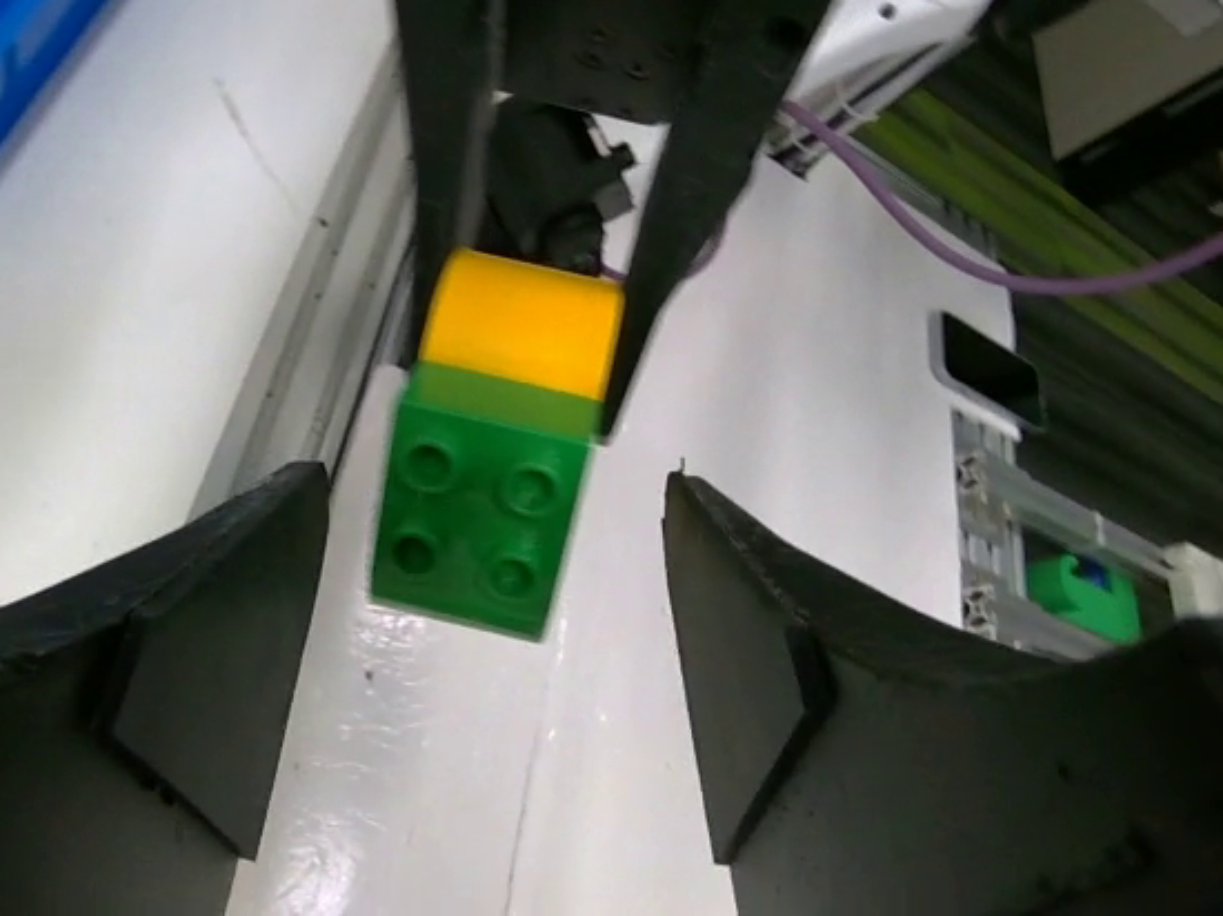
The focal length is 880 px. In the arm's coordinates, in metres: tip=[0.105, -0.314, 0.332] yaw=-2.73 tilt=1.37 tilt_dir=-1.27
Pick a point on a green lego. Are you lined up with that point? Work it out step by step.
Green lego: pixel (488, 459)
Spot straight below the gripper: (489, 487)
Offset right in the picture ≈ -0.005 m
Offset up in the picture ≈ 0.000 m
Picture right, in the arm's axes = (cos(yaw), sin(yaw)) = (cos(-2.73), sin(-2.73)) = (-0.916, -0.400)
Picture up, in the arm's axes = (-sin(yaw), cos(yaw)) = (0.400, -0.916)
Move = offset right × picture right + offset up × picture up = -0.005 × (-0.916, -0.400) + 0.000 × (0.400, -0.916) = (0.005, 0.002) m
New position = tip + move = (0.105, -0.314) + (0.005, 0.002) = (0.110, -0.312) m
Length of the move = √(0.005² + 0.002²) = 0.005 m
Lined up (within 0.02 m)? 0.005 < 0.02, so yes
